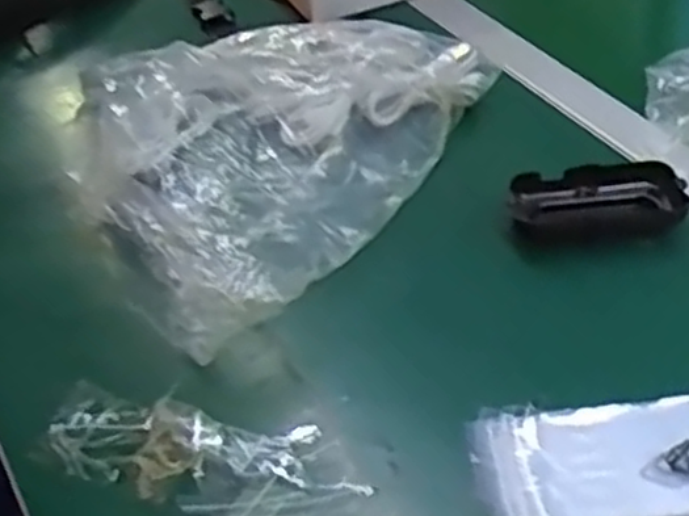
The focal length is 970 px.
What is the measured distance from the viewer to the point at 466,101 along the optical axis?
0.704 metres

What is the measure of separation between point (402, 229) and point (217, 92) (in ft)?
0.543

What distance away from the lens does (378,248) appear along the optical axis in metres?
0.614

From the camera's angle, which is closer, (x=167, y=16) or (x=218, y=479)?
(x=218, y=479)

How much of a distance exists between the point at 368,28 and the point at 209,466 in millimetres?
345

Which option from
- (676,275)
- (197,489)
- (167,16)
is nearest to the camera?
(197,489)

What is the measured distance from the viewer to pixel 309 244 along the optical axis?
2.044ft

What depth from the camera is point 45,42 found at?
0.930 meters

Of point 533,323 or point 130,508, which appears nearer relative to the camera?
point 130,508

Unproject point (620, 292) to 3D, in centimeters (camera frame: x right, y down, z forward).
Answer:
(18.3, 2.3, 63.5)

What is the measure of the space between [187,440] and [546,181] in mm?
287

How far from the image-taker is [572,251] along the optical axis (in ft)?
2.045

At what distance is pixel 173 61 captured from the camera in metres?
0.617

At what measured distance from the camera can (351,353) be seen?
63.3 cm

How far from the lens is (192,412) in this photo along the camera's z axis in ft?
1.707

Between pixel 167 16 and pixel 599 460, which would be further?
pixel 167 16

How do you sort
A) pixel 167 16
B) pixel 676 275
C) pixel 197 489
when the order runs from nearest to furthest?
pixel 197 489, pixel 676 275, pixel 167 16

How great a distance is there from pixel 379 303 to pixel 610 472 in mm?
191

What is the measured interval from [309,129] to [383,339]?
176 mm

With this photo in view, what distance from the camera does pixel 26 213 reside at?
736mm

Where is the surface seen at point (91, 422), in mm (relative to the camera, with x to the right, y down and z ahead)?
(-141, 91, 546)

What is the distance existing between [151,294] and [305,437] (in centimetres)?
16.9

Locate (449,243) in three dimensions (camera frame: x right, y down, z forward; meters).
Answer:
(0.067, -0.009, 0.615)
